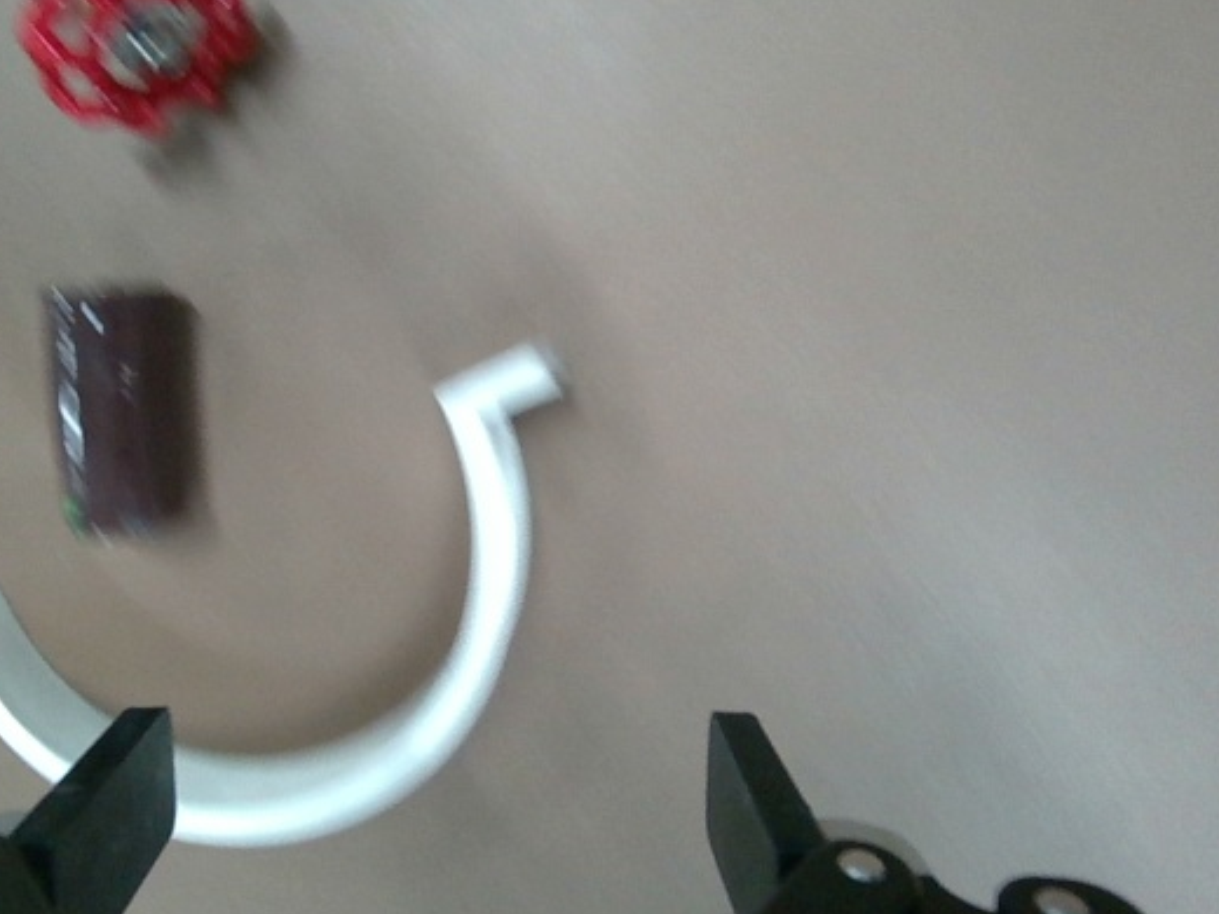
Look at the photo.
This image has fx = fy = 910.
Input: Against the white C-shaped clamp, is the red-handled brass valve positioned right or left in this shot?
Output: Left
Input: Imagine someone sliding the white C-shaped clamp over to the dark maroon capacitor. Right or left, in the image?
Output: Left
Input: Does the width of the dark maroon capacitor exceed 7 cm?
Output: No
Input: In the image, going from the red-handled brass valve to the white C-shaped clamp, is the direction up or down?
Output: Down
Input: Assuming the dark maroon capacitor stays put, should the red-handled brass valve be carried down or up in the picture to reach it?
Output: Down
